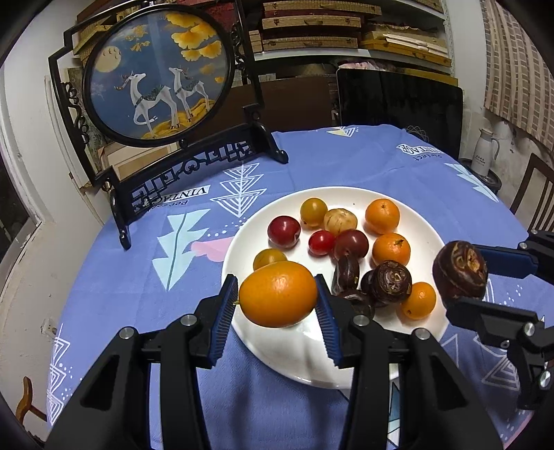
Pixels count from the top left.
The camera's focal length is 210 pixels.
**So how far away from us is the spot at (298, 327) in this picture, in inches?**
~7.3 inches

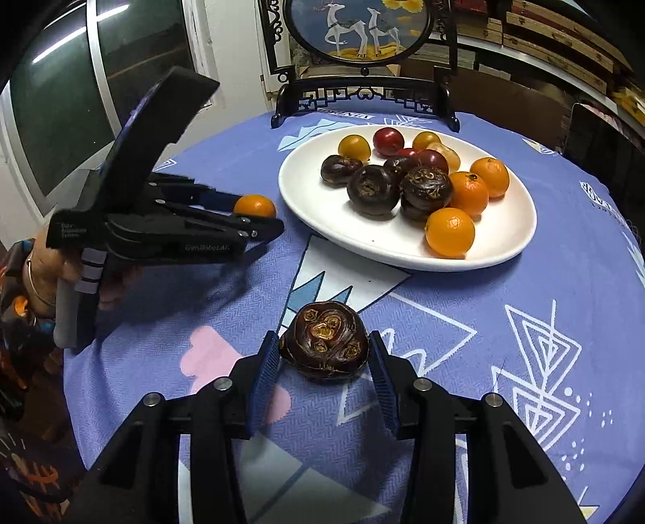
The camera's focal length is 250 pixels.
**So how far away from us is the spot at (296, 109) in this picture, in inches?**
~18.7 inches

